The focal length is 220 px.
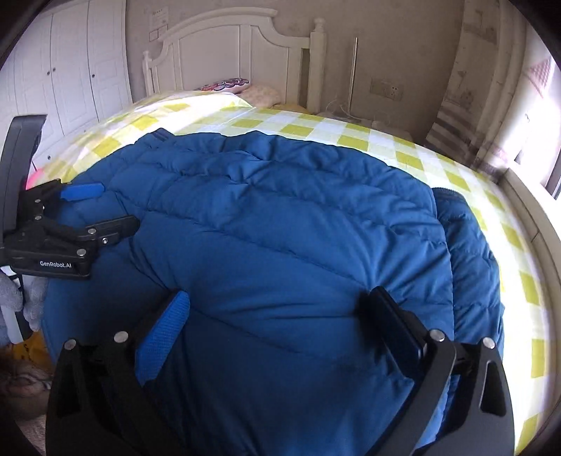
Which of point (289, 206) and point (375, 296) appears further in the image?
point (289, 206)

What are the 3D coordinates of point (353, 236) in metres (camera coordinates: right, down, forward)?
(0.046, 0.003, 0.133)

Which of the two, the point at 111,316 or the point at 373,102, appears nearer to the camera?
the point at 111,316

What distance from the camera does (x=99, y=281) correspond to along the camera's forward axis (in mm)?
115

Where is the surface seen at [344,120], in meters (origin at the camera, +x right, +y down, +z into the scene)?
(0.312, -0.547, 0.940)

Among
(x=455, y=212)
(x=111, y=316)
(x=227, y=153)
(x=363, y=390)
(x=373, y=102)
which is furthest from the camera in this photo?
(x=373, y=102)

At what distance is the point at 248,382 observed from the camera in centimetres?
8.3

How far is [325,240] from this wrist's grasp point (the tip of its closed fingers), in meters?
0.041

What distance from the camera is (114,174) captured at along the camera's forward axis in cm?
21.2

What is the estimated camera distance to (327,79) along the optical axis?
0.953 meters

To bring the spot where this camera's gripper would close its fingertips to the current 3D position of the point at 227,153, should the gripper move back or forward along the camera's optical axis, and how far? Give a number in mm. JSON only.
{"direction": "forward", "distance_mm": 84}

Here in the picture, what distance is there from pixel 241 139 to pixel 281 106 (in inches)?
39.83

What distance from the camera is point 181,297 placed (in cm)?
10.1

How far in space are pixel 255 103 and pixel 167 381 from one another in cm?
111.9

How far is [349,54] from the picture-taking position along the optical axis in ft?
2.648

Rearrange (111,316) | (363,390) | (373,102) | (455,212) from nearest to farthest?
(363,390) < (111,316) < (455,212) < (373,102)

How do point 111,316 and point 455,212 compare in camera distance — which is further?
point 455,212

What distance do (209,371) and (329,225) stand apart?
0.365 feet

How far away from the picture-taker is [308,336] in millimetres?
99

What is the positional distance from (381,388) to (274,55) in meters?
1.377

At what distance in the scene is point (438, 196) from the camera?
177 mm

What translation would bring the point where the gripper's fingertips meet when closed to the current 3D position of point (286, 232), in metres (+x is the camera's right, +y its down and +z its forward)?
(0.003, -0.037, 0.009)

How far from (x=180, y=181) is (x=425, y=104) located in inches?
48.57

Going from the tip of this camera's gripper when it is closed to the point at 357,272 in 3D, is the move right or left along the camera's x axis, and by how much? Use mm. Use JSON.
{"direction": "right", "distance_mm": 44}

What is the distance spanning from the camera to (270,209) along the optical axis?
150 millimetres

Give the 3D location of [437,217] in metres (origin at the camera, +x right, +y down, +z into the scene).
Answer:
(0.144, -0.014, 0.162)

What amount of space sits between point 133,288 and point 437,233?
227 millimetres
